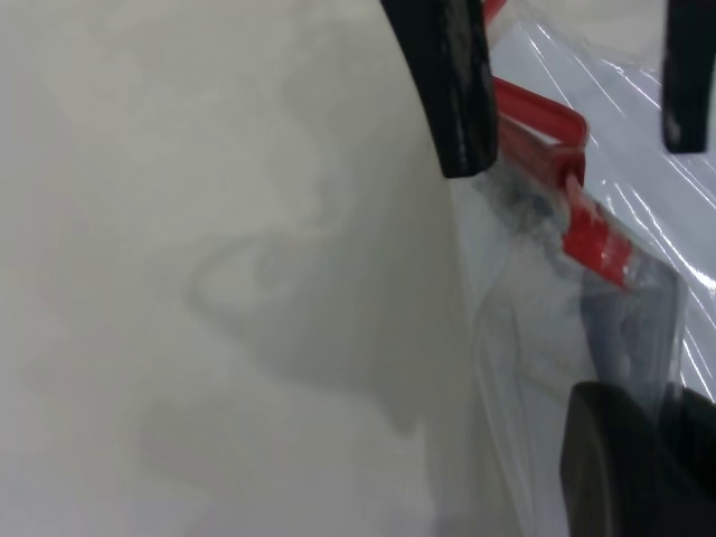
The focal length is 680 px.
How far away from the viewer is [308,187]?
33.3 cm

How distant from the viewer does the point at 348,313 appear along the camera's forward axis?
298 millimetres

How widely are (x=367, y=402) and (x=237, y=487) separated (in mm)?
60

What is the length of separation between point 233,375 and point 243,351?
0.011 metres

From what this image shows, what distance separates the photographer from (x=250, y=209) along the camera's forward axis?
329 mm

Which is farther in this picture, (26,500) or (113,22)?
(113,22)

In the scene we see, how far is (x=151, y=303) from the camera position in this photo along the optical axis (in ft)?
1.008

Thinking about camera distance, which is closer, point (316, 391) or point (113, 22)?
point (316, 391)

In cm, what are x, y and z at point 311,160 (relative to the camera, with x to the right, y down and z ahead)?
(-2.7, -5.8, 34.1)

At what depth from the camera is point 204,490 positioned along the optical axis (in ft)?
0.867

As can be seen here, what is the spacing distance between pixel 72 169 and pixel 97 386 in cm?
12.1

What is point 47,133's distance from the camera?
361 millimetres

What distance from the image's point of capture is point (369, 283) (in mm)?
305

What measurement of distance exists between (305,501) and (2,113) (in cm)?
26.7

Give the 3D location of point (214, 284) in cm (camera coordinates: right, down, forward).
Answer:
(-6.8, 0.4, 30.9)

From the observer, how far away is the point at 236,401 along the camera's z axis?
0.922 feet

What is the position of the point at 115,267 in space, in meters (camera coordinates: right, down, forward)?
(-0.115, -0.004, 0.317)

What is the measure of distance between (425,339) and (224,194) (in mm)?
124

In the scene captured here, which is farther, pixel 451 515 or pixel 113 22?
pixel 113 22

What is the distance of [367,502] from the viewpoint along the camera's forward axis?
25.8 centimetres

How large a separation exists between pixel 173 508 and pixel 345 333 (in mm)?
95
